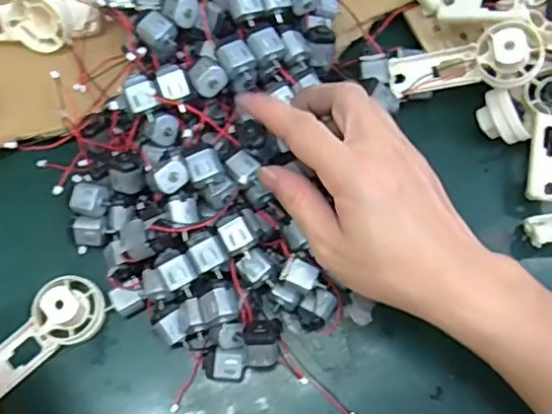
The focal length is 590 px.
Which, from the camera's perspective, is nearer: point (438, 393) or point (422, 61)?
point (438, 393)

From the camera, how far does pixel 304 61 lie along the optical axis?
369mm

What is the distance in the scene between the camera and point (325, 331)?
1.177ft

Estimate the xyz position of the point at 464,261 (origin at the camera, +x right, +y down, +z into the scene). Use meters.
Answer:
(0.095, 0.028, 0.295)

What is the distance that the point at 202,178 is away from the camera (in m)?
0.328

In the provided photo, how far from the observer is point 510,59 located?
352 mm

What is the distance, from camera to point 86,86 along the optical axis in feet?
1.319

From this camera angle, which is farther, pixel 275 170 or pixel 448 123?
pixel 448 123

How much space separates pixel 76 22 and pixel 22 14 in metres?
0.035

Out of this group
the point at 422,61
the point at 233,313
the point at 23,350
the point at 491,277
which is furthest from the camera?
the point at 422,61

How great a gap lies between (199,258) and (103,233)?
80mm

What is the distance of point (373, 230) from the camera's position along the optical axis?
0.935ft

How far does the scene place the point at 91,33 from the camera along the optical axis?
0.412m

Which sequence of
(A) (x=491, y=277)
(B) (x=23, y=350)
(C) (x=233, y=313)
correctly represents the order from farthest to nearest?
(B) (x=23, y=350) > (C) (x=233, y=313) > (A) (x=491, y=277)

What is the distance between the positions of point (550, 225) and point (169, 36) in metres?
0.264

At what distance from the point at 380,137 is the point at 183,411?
0.639 feet

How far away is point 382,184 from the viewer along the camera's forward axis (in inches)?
11.25

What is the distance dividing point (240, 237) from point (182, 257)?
0.112 ft

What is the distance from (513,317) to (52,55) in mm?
343

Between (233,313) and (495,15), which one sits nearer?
(233,313)

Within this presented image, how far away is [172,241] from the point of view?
1.081 ft

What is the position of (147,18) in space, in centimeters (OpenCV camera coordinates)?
(-8.0, -11.7, 36.2)

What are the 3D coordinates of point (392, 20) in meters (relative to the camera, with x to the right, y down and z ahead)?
(0.084, -0.134, 0.421)
